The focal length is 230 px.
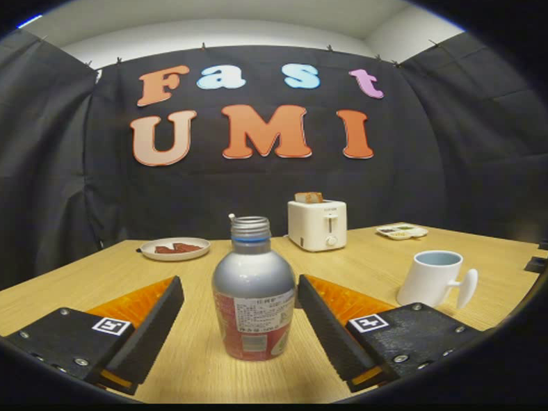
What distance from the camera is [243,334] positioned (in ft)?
0.502

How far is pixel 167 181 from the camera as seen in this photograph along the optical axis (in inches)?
31.70

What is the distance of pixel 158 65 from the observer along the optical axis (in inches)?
28.63

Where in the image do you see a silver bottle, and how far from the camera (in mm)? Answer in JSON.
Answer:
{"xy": [254, 295], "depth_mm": 146}

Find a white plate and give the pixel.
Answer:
(175, 248)

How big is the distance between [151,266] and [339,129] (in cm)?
83.6

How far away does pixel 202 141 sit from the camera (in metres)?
0.794

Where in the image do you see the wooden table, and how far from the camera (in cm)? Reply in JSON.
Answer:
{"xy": [199, 357], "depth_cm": 16.9}

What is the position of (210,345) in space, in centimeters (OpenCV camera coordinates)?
(-5.9, 17.5, 19.4)

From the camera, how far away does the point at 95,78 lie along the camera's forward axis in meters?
0.686

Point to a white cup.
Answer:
(435, 278)

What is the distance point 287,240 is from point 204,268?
332 mm

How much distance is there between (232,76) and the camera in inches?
30.26

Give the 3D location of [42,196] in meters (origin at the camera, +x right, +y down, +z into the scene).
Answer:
(-0.832, -0.033, 0.504)

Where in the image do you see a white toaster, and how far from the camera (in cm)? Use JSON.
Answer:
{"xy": [316, 224], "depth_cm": 56.4}

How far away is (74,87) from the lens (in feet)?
1.876

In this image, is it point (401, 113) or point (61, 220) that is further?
point (401, 113)

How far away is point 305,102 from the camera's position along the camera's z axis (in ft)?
2.642

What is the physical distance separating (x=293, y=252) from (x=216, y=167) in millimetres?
457

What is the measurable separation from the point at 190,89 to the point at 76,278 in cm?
85.7
